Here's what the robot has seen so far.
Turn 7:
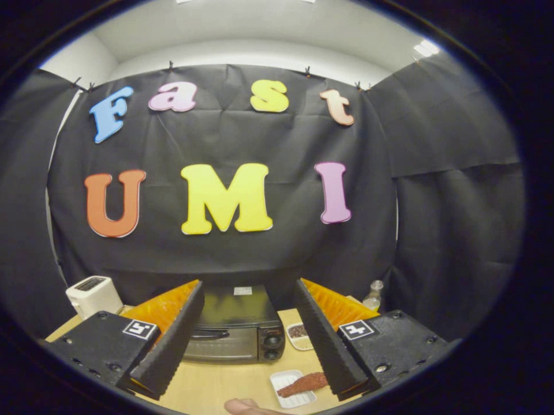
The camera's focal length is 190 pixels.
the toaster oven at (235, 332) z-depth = 27.1 centimetres
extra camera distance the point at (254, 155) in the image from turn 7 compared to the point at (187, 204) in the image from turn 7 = 10.7 centimetres
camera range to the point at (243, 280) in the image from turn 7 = 65.4 centimetres
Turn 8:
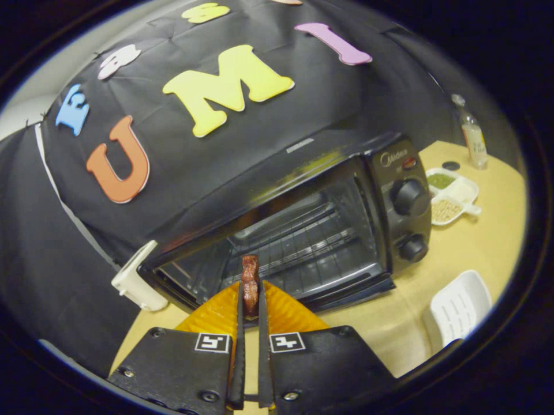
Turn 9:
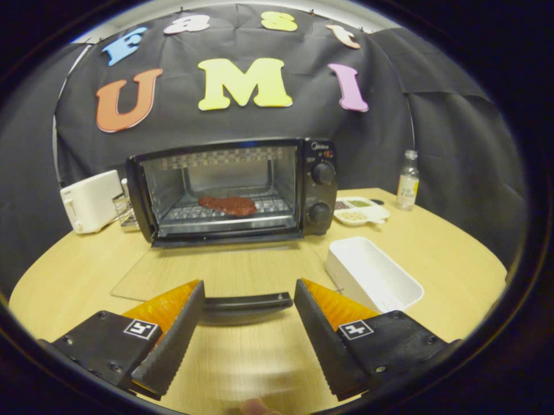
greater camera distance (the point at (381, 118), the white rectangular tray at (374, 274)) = The point at (381, 118)
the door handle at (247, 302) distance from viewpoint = 14.8 centimetres
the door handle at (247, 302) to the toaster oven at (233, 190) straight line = 37.7 centimetres
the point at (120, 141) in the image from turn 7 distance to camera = 55.6 centimetres
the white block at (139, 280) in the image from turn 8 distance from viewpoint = 34.7 centimetres
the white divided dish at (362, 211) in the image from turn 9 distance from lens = 43.3 centimetres
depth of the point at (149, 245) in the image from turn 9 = 30.4 centimetres
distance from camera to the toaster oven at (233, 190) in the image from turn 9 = 48.3 centimetres
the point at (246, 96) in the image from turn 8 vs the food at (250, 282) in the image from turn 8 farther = The point at (246, 96) in the image from turn 8
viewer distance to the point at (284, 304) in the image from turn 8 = 10.4 centimetres
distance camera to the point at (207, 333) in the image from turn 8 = 6.7 centimetres
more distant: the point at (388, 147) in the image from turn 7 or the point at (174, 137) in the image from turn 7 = The point at (388, 147) in the image from turn 7
